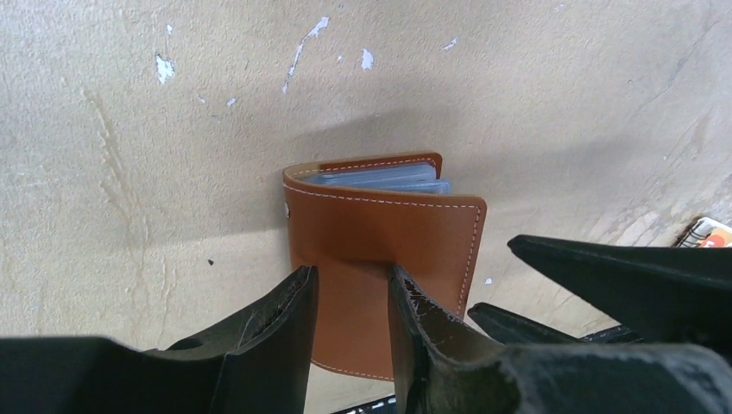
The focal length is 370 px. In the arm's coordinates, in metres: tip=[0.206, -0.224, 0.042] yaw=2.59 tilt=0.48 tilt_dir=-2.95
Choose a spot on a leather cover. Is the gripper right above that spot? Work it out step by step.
Leather cover: pixel (359, 228)
Spot straight below the gripper: (349, 267)
Error right in the picture ≈ 0.004 m
Error up in the picture ≈ 0.018 m
Picture right, in the arm's axes = (cos(yaw), sin(yaw)) = (cos(2.59), sin(2.59)) = (-0.852, 0.524)
Picture up, in the arm's axes = (-sin(yaw), cos(yaw)) = (-0.524, -0.852)
Move = error right × picture right + error up × picture up = 0.004 × (-0.852, 0.524) + 0.018 × (-0.524, -0.852) = (-0.013, -0.013) m
Target = tip + move = (0.206, -0.224) + (-0.013, -0.013) = (0.193, -0.237) m
Length of the move = √((-0.013)² + (-0.013)²) = 0.018 m
Lined up (within 0.02 m)? 0.018 < 0.02, so yes
